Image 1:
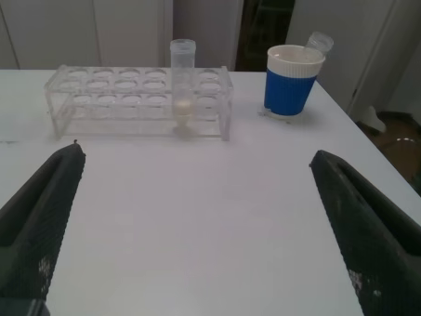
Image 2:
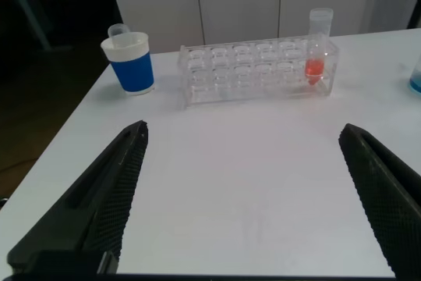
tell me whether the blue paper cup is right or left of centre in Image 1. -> Right
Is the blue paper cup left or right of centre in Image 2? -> Left
